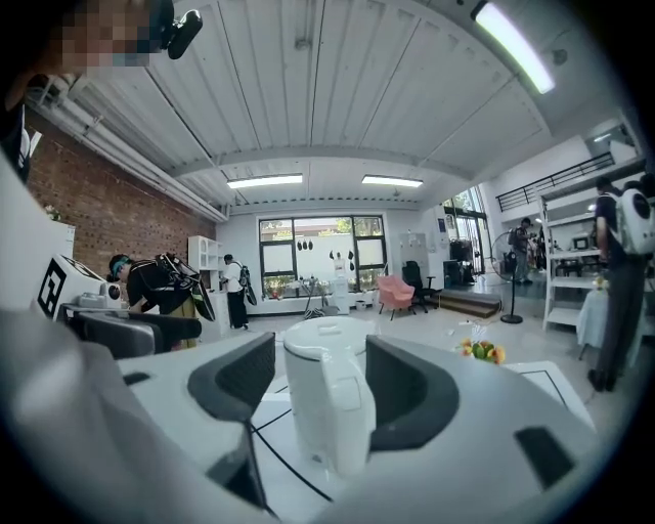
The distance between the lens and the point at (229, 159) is 6.0 feet.
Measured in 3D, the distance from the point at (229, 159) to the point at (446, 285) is 17.7 feet.
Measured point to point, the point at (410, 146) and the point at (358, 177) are 3.7 feet apart.
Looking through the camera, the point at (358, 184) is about 10.2 feet away.
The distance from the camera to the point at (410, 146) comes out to 6.1 feet.
